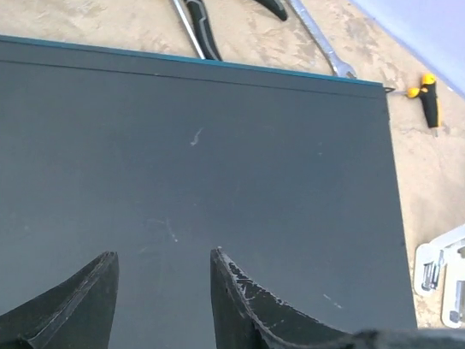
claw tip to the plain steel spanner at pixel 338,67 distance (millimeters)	415
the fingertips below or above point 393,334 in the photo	above
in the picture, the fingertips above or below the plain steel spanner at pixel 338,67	below
